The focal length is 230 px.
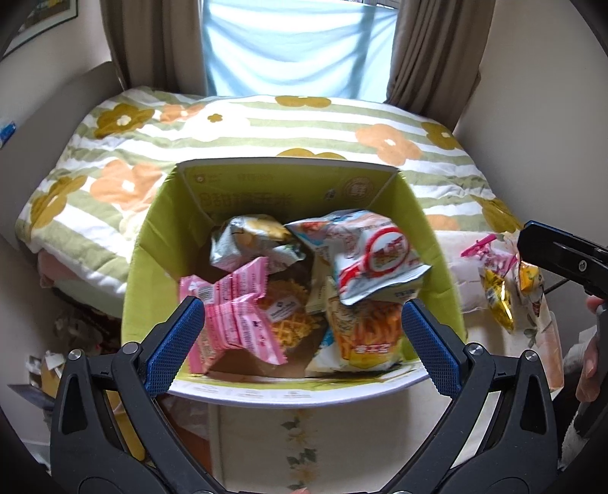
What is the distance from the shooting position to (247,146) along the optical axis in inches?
32.78

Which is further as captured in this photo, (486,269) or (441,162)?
(441,162)

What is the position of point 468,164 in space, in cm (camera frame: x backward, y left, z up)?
(-89.3, -80.2, 34.5)

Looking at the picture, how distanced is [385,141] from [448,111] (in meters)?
0.732

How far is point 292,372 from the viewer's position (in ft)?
0.823

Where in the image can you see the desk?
(304, 437)

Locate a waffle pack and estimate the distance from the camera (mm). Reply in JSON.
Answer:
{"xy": [289, 319], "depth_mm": 271}

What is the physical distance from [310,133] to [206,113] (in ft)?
1.725

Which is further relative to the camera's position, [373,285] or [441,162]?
[441,162]

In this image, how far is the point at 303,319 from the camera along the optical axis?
275 mm

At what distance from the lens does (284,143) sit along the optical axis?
0.862m

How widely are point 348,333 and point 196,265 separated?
0.236 meters

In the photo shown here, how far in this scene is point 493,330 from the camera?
30.7 cm

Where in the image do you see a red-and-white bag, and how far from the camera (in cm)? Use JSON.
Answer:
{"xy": [376, 258], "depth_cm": 20.9}

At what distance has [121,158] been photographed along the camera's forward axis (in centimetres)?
65.9

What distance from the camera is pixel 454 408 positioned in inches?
1.62

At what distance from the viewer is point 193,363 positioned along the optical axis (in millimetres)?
216

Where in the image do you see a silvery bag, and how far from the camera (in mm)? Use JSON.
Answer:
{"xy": [251, 243], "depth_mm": 268}

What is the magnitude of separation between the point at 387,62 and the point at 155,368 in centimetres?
163.0

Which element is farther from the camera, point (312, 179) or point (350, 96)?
point (350, 96)

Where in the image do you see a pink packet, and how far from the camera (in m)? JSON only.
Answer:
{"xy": [232, 315], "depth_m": 0.222}

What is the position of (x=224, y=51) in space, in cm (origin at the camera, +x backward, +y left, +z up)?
(-101.3, 47.0, 109.6)
